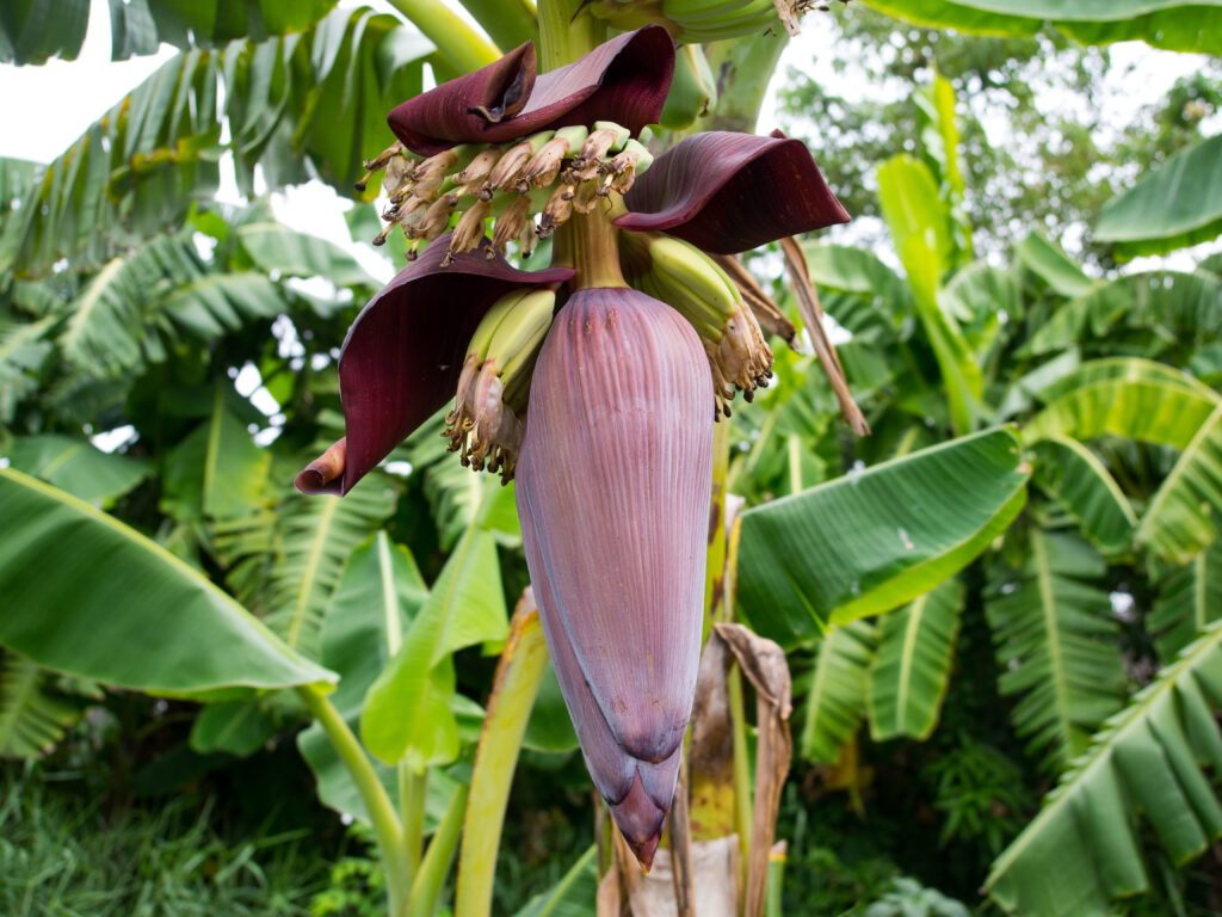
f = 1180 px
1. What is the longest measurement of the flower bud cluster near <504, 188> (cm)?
12.1 centimetres.
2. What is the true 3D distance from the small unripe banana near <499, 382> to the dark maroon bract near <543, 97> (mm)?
124 millimetres.
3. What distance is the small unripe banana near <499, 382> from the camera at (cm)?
51.8 centimetres.
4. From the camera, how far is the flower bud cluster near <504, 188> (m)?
0.507 metres.
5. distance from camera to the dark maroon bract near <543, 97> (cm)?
51.0 centimetres.
